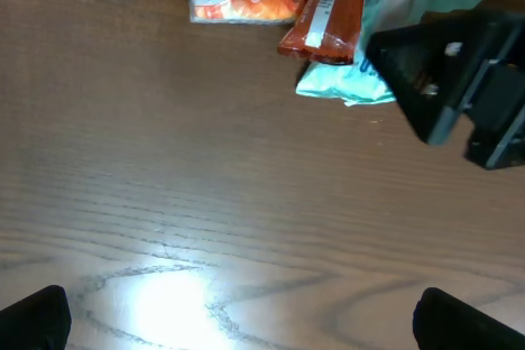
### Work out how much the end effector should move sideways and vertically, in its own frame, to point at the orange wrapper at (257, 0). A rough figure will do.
Move 0.01 metres to the right and 0.07 metres up.

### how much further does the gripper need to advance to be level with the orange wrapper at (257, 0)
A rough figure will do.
0.18 metres along the approach axis.

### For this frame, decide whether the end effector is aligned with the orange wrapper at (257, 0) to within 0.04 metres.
nope

